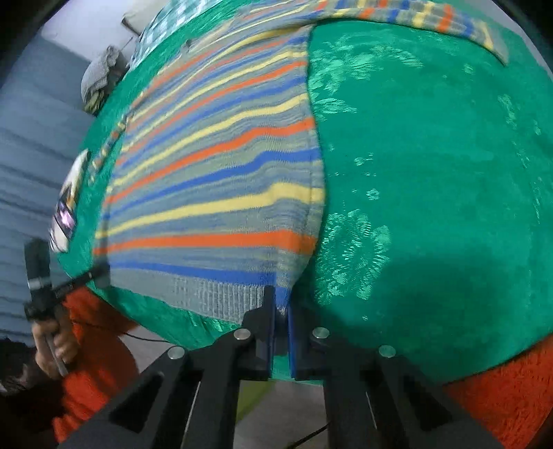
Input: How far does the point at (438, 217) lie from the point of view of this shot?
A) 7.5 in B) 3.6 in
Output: B
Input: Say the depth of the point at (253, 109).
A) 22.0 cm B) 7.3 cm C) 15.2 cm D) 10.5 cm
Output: C
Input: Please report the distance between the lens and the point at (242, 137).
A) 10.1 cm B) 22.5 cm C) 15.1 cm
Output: C
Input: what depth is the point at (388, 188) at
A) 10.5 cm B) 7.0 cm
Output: A
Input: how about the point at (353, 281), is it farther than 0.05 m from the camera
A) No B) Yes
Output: B
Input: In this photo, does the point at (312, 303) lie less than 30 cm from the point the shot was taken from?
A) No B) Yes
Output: B
